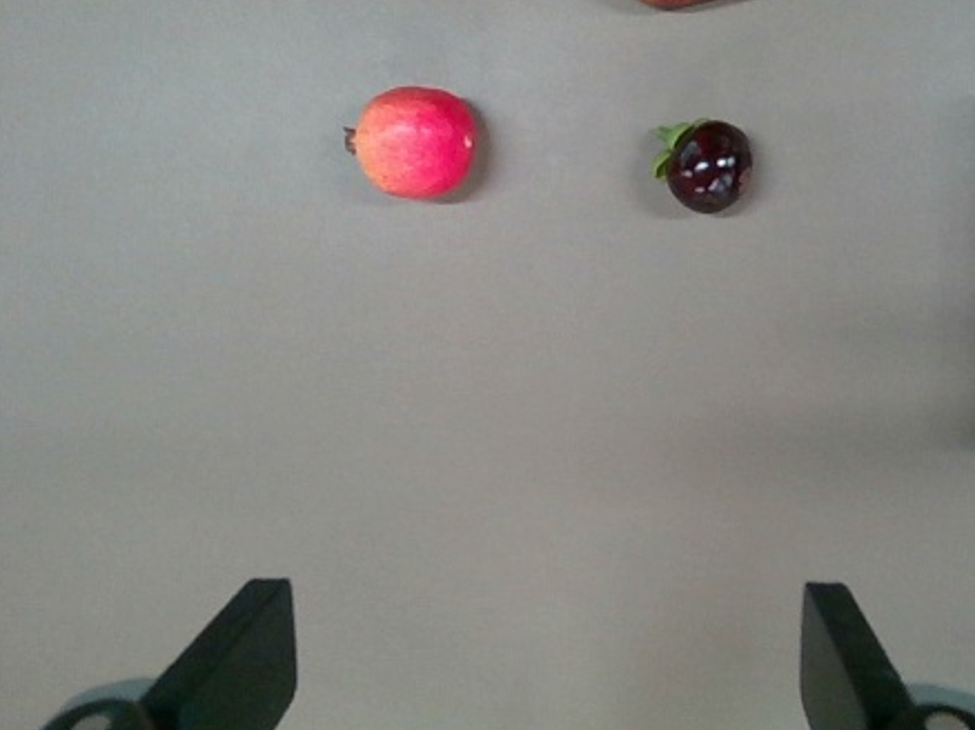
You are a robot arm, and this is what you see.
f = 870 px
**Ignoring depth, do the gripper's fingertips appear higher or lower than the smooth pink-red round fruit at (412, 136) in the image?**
lower

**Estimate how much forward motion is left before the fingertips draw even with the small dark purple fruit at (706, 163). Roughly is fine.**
approximately 409 millimetres

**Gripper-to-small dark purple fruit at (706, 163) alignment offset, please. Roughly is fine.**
right 78 millimetres / up 116 millimetres

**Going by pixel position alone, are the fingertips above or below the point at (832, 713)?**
above

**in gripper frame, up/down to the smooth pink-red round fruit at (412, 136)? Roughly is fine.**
up 133 millimetres

